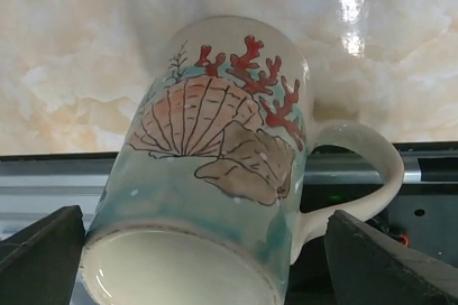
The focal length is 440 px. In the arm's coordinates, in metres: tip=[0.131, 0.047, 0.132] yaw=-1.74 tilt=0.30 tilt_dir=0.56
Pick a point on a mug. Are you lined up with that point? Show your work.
Mug: pixel (199, 231)
Going straight down, the gripper lands at: (201, 221)
Offset right in the picture ~ 0.002 m
Offset up in the picture ~ 0.007 m (measured in the arm's xy plane; from this camera angle, the point appears below the landing spot)
Picture right, in the arm's axes = (cos(yaw), sin(yaw)) = (cos(-1.74), sin(-1.74)) = (-0.168, -0.986)
Picture up, in the arm's axes = (-sin(yaw), cos(yaw)) = (0.986, -0.168)
Move = offset right * picture right + offset up * picture up = 0.002 * (-0.168, -0.986) + 0.007 * (0.986, -0.168) = (0.007, -0.003) m
Goal = tip + move = (0.131, 0.047) + (0.007, -0.003) = (0.138, 0.044) m
Distance to move = sqrt(0.007**2 + (-0.003)**2) = 0.008 m
Lined up (within 0.02 m)? 0.008 < 0.02, so yes
